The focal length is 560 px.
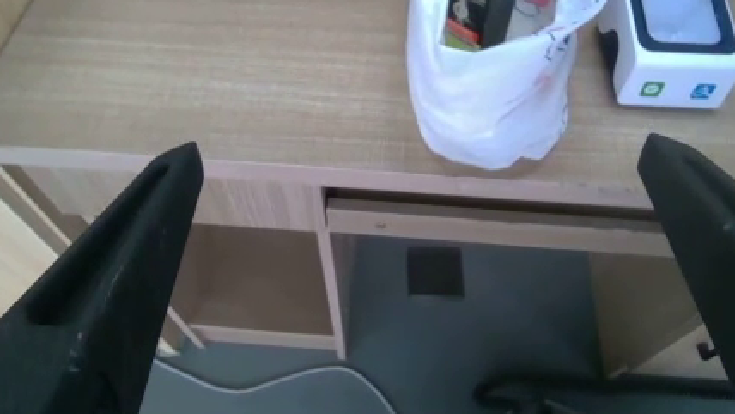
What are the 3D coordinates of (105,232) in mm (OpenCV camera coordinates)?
(-45, 4, 97)

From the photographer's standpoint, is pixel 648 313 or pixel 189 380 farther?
pixel 189 380

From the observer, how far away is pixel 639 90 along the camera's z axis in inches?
18.49

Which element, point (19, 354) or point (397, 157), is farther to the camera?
point (397, 157)

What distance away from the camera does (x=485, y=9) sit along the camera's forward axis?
44.5cm

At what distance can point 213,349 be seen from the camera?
1.040 m

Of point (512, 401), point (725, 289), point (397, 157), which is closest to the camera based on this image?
point (725, 289)

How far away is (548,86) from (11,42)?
0.470 m

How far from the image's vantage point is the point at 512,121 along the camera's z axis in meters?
0.393

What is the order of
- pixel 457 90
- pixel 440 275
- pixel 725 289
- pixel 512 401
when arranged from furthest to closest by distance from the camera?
pixel 440 275, pixel 512 401, pixel 457 90, pixel 725 289

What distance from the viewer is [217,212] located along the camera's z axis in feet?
1.789

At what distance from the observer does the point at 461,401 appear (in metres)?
1.000

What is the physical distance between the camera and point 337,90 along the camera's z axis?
489mm

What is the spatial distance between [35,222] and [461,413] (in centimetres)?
72.3

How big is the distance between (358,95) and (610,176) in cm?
21.4

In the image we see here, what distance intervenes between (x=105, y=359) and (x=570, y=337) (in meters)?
1.079

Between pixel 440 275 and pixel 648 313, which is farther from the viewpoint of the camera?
pixel 440 275

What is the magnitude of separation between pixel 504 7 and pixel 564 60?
70 mm

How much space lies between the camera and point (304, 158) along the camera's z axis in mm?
451

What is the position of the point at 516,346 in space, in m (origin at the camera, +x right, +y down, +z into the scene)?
(0.264, 0.251, 1.052)

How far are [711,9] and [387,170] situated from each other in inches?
11.94

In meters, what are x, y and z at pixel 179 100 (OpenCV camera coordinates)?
(-0.161, -0.090, 0.479)

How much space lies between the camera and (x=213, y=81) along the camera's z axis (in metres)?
0.492
